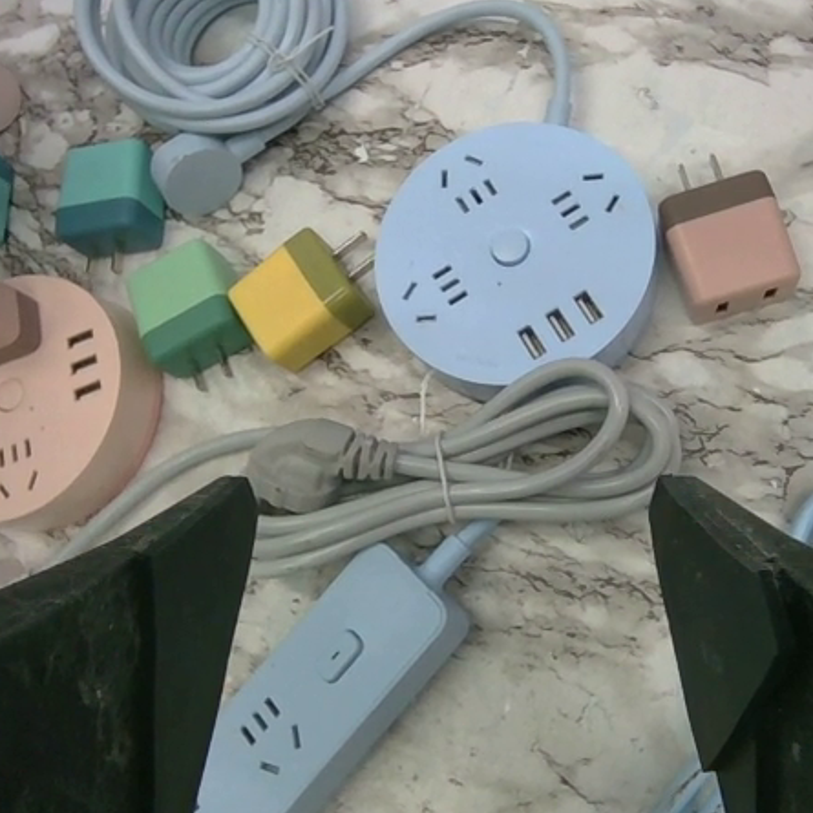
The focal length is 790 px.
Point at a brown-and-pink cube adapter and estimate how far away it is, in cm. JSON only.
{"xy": [726, 245], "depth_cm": 28.5}
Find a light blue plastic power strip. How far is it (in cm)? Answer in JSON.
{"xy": [338, 673], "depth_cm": 27.0}
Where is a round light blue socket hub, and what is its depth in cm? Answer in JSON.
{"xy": [516, 253], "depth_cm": 29.7}
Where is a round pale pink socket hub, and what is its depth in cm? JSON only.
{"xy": [30, 433], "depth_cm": 32.3}
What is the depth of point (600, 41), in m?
0.348
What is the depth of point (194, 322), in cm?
32.3
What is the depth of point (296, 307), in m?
0.315
